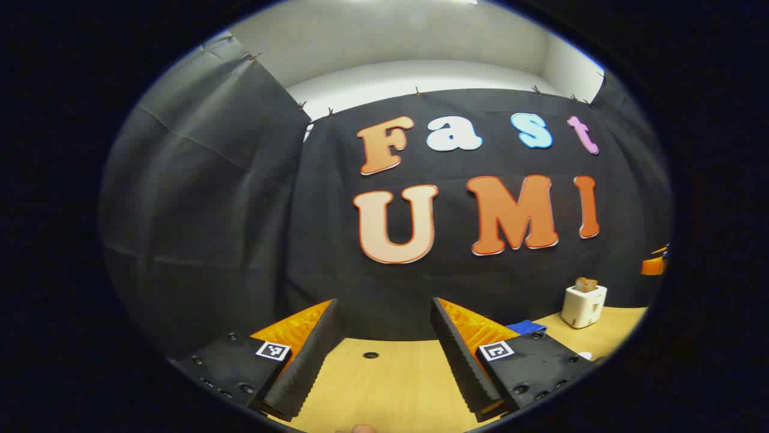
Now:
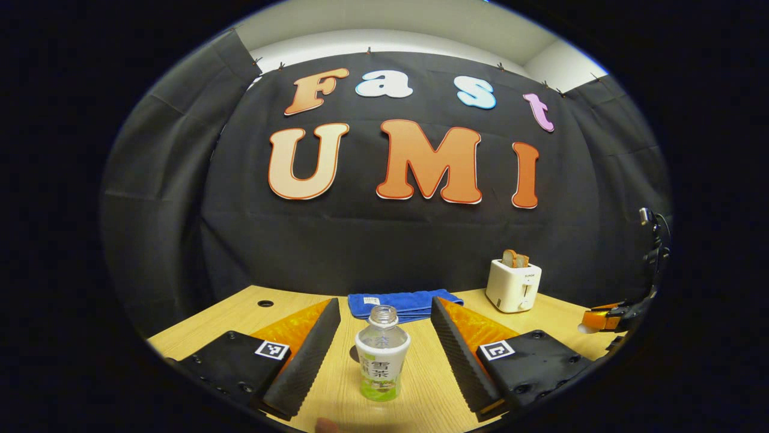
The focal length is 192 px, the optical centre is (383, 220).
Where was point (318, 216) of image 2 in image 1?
[418, 277]
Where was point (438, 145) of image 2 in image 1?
[518, 197]
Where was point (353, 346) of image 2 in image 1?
hidden
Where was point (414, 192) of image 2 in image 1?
[505, 246]
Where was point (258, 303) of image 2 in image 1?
[363, 355]
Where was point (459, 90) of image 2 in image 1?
[519, 131]
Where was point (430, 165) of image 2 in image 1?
[515, 218]
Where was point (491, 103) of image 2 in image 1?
[549, 140]
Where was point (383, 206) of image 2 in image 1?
[477, 261]
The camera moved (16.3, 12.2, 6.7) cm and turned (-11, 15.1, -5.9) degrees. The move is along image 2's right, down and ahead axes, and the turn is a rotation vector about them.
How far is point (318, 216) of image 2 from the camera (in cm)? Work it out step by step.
Match in image 1: (418, 277)
Lens distortion: too large to triangulate
Depth by eye ≈ 64.3 cm
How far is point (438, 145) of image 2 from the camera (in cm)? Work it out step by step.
Match in image 1: (518, 197)
Lens distortion: too large to triangulate
Depth by eye ≈ 64.8 cm
